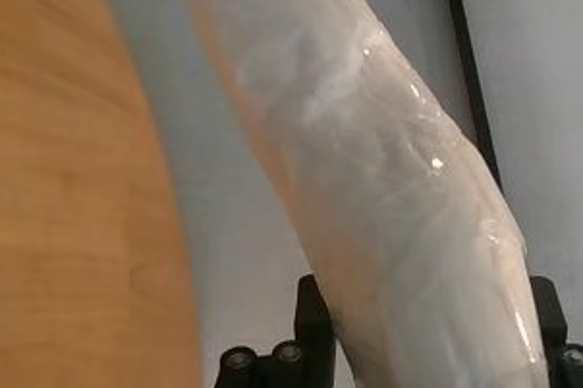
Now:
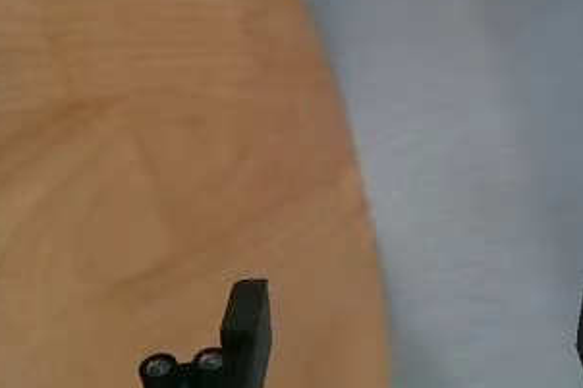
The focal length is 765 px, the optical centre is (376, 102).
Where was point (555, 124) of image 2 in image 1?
out of view
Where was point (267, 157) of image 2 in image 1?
out of view
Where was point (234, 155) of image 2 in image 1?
out of view
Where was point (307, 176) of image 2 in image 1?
out of view
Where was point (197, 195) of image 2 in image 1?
out of view
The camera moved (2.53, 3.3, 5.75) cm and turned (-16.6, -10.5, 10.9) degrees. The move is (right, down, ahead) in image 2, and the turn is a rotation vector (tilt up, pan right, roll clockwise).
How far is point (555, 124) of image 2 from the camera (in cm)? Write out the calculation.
Match in image 1: out of view, so can't triangulate
Depth by eye ≈ 51.4 cm
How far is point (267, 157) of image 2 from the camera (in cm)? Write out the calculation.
Match in image 1: out of view, so can't triangulate
Depth by eye ≈ 44.7 cm
